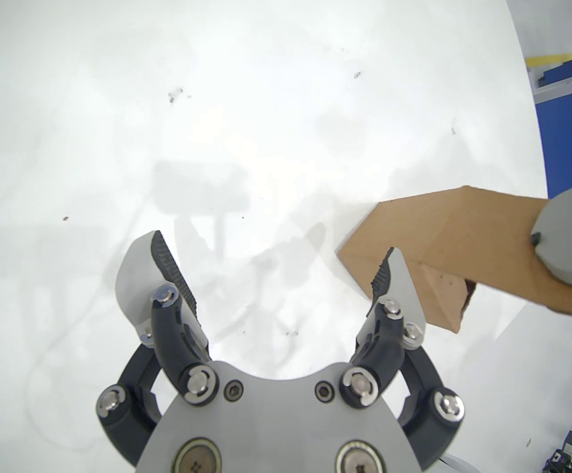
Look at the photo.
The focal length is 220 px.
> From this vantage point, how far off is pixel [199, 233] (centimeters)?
16.5
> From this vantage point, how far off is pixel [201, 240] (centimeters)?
16.6
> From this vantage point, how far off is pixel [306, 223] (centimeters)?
20.0
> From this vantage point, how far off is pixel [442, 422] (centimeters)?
5.6
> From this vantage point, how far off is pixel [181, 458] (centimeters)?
4.5
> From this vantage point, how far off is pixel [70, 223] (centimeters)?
13.2
